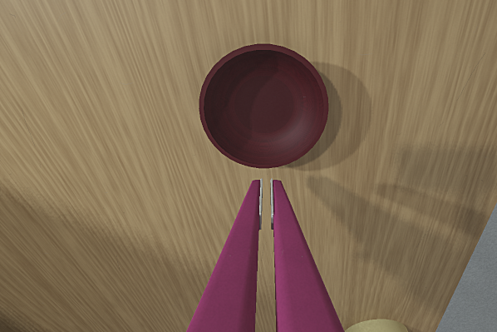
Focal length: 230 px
Which is the closer one to the gripper tips, pixel (418,76) or the bowl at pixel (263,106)? the bowl
Give me the in-plane correction for aiming the gripper at pixel (443,242). (Unit: centimeters) A rough figure will do. 18cm to the right, then 11cm down
For the fingers to point straight at pixel (162,329), how much horizontal and vertical travel is needed? (Unit: centimeters) A rough figure will do. 14cm to the left, then 29cm down
How much does the wrist need to advance for the fingertips to be even with pixel (162,329)? (Unit: centimeters) A rough figure will do. 6cm
How far ahead along the tool axis is pixel (443,242) from the TCP? (Unit: centimeters) A rough figure will do. 6cm
